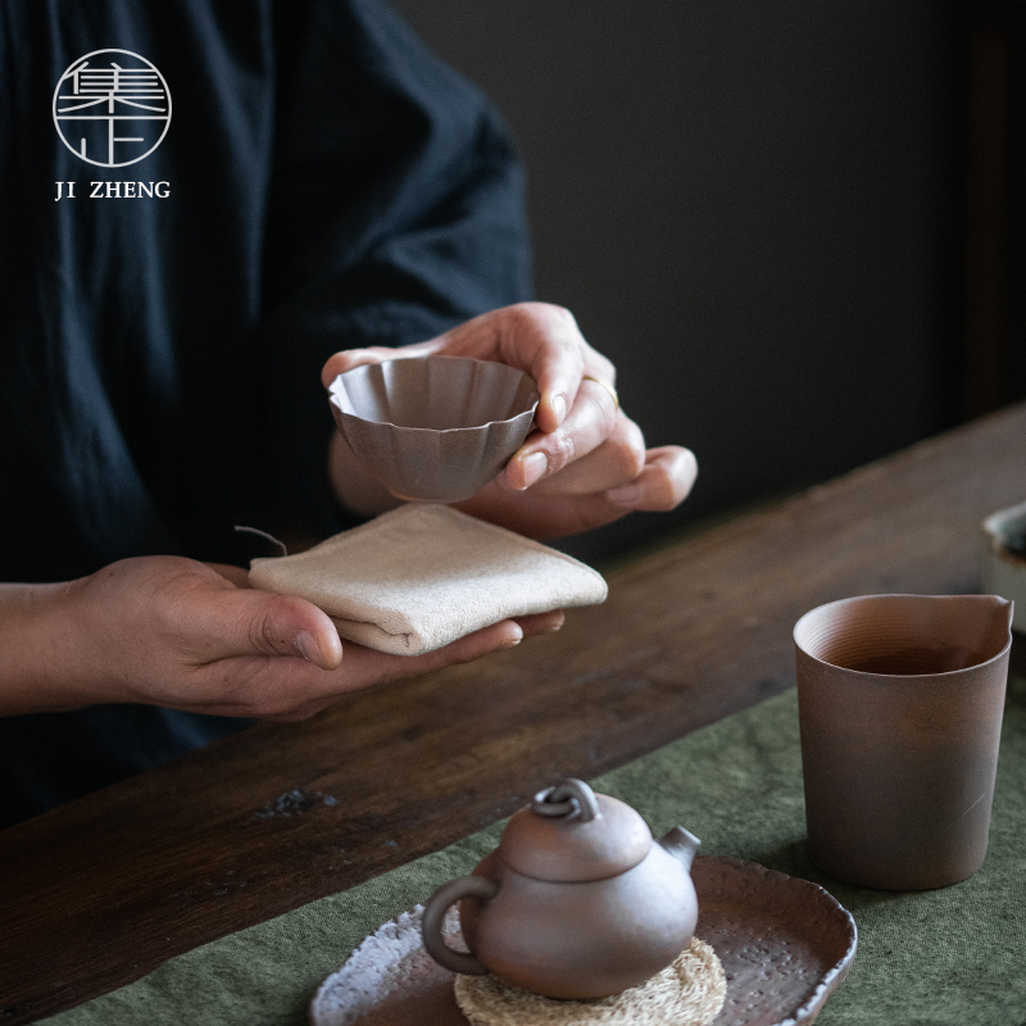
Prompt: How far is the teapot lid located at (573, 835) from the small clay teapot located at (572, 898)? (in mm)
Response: 19 mm.

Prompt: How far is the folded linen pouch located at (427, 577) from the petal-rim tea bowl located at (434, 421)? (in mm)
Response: 71 mm.

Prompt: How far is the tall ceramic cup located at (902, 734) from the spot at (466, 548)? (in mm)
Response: 199 mm.

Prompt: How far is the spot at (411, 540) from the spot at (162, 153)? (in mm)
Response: 251 mm.

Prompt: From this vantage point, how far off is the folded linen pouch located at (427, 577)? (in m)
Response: 0.718 m.

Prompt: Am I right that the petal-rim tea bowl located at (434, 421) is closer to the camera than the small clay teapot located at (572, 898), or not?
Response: No.

